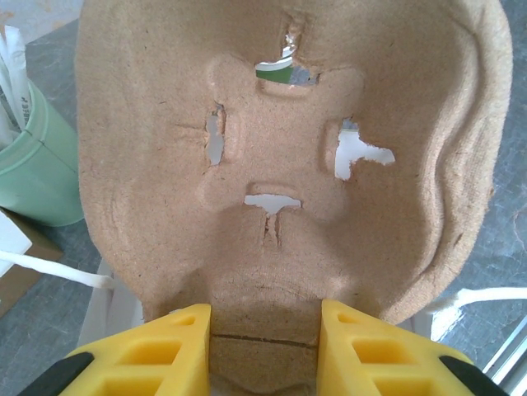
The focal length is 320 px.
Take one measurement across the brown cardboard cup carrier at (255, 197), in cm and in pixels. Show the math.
Real span ≈ 10.6 cm
Opposite edges: (81, 197), (489, 197)
Apparent span = 489 - 81 = 408 px
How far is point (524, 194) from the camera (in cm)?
43.0
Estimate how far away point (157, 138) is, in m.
0.094
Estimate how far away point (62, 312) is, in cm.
34.9
